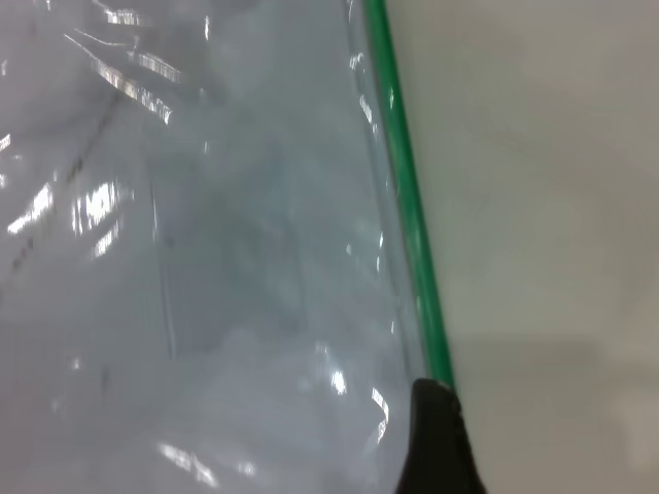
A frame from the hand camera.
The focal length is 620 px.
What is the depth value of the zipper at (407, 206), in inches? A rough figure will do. 12
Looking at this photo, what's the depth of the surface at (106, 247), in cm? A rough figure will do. 30
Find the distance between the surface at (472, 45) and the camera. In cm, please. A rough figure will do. 31
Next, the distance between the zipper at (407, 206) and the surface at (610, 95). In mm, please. 111
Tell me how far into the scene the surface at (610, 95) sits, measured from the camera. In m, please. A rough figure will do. 0.30
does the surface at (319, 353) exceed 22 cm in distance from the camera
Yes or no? yes
